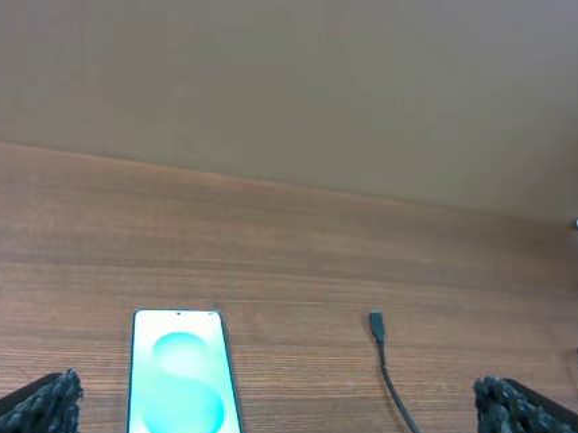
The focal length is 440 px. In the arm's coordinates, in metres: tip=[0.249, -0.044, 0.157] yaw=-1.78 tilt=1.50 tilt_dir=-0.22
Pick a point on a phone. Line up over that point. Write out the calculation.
Phone: at (185, 430)
Where the gripper would land: below the image
Error right in the image: about -0.021 m
Error up in the image: about 0.105 m
Image right, in the arm's axes = (cos(yaw), sin(yaw)) = (cos(-1.78), sin(-1.78)) = (-0.208, -0.978)
Image up, in the arm's axes = (-sin(yaw), cos(yaw)) = (0.978, -0.208)
Move = error right * image right + error up * image up = -0.021 * (-0.208, -0.978) + 0.105 * (0.978, -0.208) = (0.107, -0.001) m
New position = tip + move = (0.249, -0.044) + (0.107, -0.001) = (0.356, -0.045) m
Distance to move = sqrt(0.107^2 + (-0.001)^2) = 0.107 m
Already lined up (within 0.02 m)? 0.107 >= 0.02, so no
